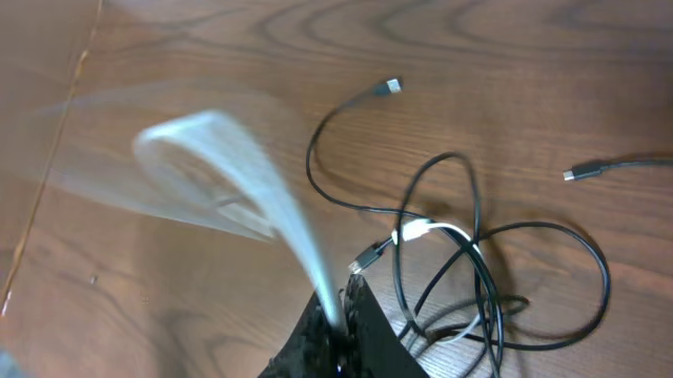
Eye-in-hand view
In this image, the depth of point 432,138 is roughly 0.371 metres.
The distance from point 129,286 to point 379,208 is 0.446 metres.
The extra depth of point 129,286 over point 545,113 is 0.233 metres.
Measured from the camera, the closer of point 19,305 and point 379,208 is point 379,208.
